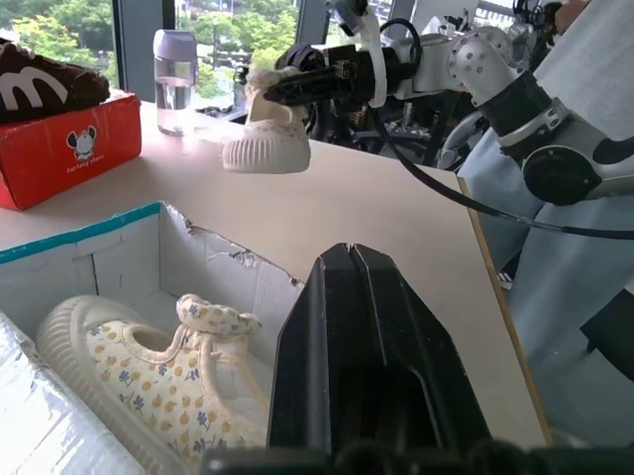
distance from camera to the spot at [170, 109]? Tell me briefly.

25.4 inches or so.

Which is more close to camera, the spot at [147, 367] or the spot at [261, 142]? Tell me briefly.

The spot at [147, 367] is closer to the camera.

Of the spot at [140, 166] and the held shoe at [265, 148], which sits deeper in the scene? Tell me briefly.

The spot at [140, 166] is further away.

